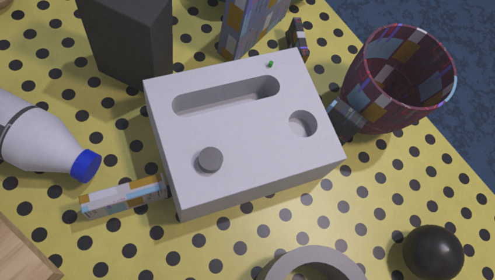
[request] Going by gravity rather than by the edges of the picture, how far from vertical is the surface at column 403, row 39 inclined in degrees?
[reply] 1 deg
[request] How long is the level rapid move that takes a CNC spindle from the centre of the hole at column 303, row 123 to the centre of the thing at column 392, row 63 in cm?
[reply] 11.3 cm
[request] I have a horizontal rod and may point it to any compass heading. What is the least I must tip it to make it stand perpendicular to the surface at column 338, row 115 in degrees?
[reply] 1 deg
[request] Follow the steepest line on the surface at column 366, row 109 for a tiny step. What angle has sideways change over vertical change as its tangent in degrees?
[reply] 4 deg
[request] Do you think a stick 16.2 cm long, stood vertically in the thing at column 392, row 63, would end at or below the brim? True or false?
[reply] false
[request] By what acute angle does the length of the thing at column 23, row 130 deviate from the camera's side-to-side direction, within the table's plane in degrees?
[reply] 25 deg
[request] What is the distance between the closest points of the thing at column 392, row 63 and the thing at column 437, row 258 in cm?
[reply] 10.1 cm
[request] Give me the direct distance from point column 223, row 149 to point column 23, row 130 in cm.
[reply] 17.5 cm
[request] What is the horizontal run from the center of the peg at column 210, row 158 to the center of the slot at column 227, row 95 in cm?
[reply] 7.0 cm
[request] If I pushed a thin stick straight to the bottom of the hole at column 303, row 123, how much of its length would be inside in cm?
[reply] 1.9 cm
